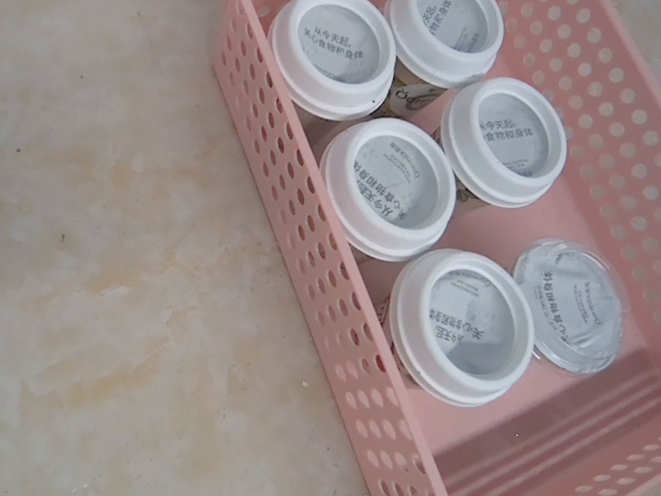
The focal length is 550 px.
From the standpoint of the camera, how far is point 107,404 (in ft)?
0.88

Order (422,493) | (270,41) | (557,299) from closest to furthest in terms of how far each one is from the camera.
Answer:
1. (422,493)
2. (270,41)
3. (557,299)

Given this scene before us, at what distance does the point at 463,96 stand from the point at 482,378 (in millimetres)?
141

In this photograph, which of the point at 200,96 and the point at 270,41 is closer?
the point at 270,41

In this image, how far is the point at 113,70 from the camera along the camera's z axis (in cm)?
31.7

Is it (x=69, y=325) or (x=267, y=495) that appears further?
(x=267, y=495)

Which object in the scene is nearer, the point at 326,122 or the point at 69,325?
the point at 69,325

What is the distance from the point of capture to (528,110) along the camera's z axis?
0.34m

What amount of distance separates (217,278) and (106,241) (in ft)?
0.22

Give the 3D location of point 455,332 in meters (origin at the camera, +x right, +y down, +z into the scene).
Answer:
(0.058, 0.039, 0.299)

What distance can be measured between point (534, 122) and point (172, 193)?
0.21 metres

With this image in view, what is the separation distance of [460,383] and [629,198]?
0.21m

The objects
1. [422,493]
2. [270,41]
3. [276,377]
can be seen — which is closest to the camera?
[422,493]

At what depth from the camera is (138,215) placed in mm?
301

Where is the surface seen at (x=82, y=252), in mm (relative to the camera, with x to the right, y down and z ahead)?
(-136, 3, 281)

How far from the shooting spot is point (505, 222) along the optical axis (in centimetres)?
41.4

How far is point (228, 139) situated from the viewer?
1.112 feet

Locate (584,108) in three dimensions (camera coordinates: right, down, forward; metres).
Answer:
(0.163, -0.090, 0.415)

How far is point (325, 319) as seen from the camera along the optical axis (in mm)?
305

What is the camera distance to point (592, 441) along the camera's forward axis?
1.288 ft

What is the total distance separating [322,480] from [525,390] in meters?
0.15

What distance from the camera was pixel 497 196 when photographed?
0.32 metres

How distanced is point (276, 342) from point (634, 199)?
9.91 inches
